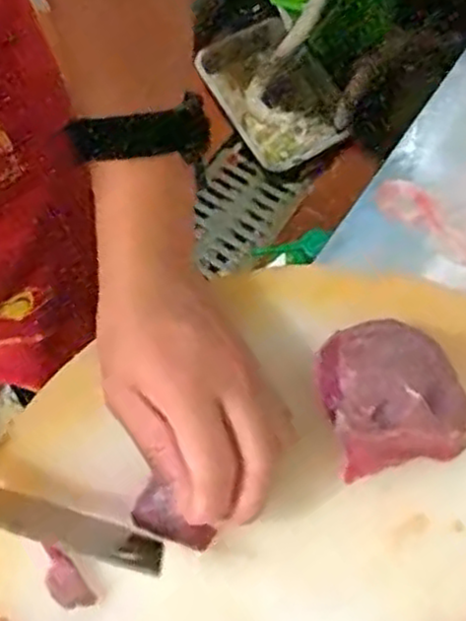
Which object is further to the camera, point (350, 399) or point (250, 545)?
point (250, 545)

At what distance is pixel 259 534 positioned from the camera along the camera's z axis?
37.1 centimetres

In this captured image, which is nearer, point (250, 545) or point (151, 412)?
point (151, 412)

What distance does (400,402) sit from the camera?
1.092 feet

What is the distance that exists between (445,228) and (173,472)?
168 millimetres

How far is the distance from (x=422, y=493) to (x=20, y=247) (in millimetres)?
351

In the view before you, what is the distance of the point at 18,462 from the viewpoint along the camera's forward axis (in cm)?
37.9

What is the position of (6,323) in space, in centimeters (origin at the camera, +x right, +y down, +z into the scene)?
(-19.6, 0.8, 62.5)

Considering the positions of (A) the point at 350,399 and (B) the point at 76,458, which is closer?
(A) the point at 350,399

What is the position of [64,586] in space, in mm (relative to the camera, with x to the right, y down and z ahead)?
(-78, 123, 352)

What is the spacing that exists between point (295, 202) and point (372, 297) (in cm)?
96.9

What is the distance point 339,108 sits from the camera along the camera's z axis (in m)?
1.329

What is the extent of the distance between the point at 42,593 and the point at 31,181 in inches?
11.34

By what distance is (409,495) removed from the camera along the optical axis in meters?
0.372

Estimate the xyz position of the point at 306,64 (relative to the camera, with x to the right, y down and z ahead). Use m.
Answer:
(0.144, -0.481, 1.348)

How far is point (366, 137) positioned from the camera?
1.316 meters

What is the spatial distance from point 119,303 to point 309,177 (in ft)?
3.457

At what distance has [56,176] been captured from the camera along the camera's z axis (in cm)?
53.6

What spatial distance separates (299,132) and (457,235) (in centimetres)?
105.7

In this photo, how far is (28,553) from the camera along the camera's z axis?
1.174 feet

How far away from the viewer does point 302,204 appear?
1.358 metres
